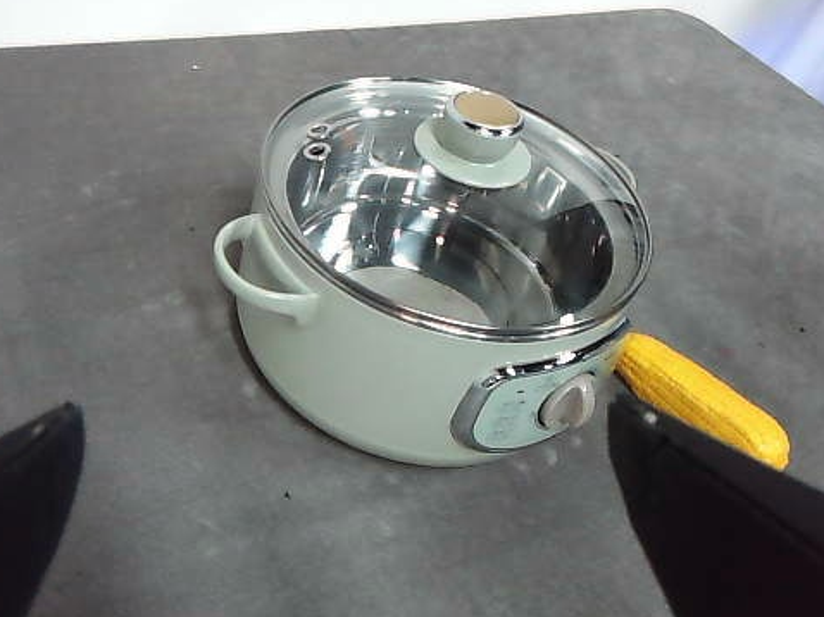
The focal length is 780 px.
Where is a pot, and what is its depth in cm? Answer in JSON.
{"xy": [447, 252], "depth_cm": 58.6}
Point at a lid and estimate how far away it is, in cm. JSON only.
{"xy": [538, 243], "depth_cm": 55.5}
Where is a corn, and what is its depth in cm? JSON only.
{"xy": [666, 378], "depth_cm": 53.9}
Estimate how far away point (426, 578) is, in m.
0.437
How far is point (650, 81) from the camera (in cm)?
94.1
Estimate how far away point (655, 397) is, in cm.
54.5
